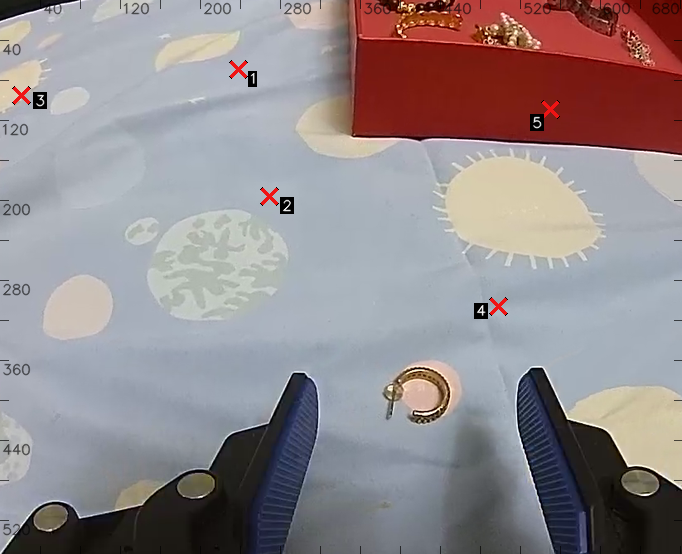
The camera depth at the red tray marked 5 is 0.203 meters.
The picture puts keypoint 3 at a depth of 0.251 meters.
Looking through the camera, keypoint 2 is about 0.198 meters away.
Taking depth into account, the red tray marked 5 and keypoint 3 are 0.292 meters apart.
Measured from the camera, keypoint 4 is 0.168 meters away.
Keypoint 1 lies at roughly 0.252 meters from the camera.
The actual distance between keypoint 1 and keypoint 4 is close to 0.182 meters.
